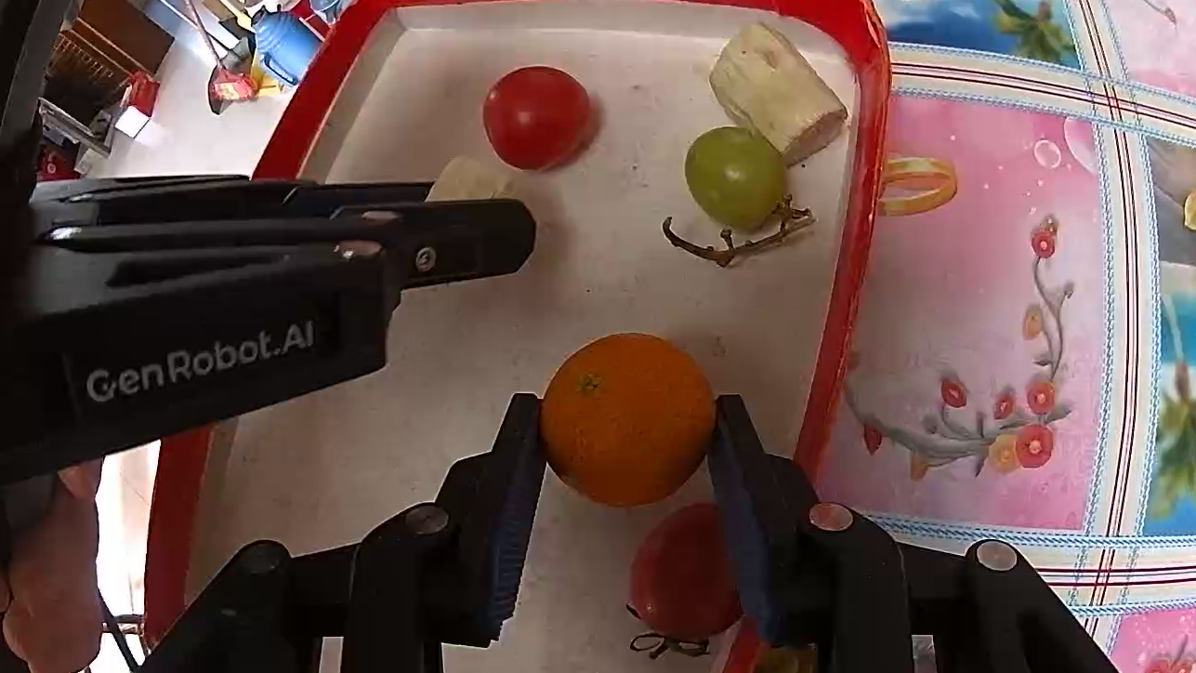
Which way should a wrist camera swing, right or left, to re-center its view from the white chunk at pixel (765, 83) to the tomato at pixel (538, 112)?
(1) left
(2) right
1
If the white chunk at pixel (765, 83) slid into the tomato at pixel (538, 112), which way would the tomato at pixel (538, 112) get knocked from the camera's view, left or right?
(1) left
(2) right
1
